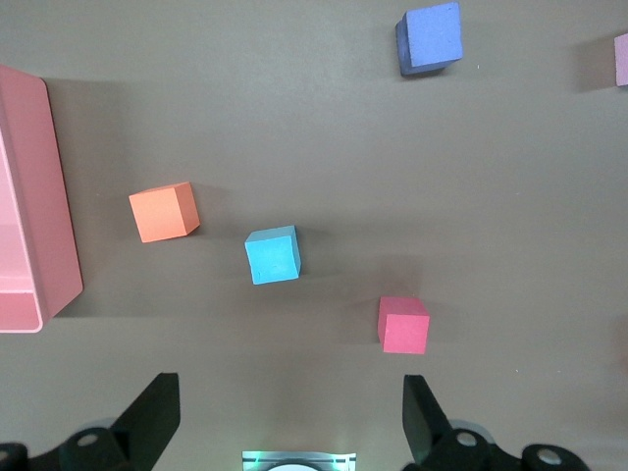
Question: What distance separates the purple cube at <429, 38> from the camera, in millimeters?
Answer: 423

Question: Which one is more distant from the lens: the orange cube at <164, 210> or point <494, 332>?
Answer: point <494, 332>

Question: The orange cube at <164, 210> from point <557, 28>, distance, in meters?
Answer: 0.541

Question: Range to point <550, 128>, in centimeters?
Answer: 50.3

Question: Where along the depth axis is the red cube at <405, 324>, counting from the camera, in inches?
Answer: 20.3

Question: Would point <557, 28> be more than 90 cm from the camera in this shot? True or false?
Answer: false

